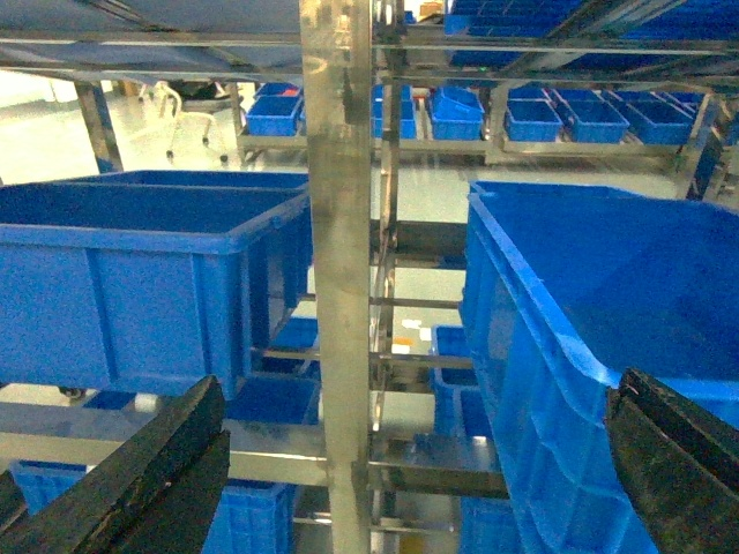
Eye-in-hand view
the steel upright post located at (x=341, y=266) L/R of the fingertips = left
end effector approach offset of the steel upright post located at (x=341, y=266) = 202 millimeters
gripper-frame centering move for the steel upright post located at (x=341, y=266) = 34 millimeters left and 77 millimeters down
